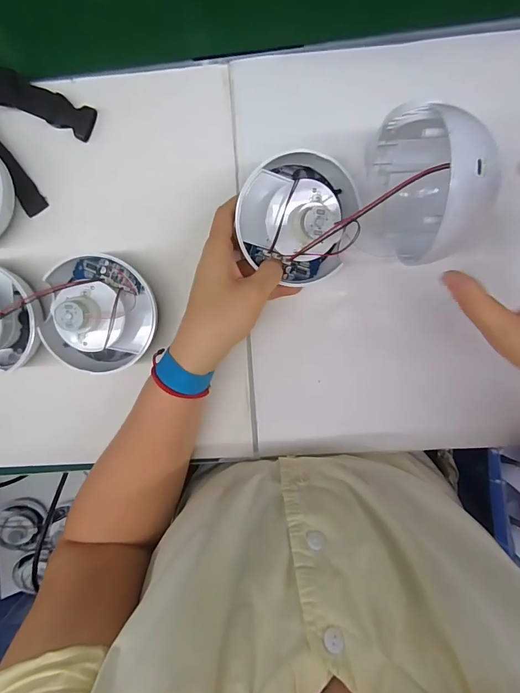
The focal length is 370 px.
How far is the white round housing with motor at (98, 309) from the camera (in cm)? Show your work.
Edges: (98, 254), (98, 374)
Physical size ≈ 10.8 cm
Size in the image = 374 - 254 = 120 px
Distance from the camera = focal length · physical size / size in the image = 370 · 10.8 / 120 = 33.3 cm
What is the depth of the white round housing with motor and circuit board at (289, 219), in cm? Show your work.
Edges: (296, 150), (296, 287)
Physical size ≈ 11.5 cm
Size in the image = 287 - 150 = 137 px
Distance from the camera = focal length · physical size / size in the image = 370 · 11.5 / 137 = 31.1 cm
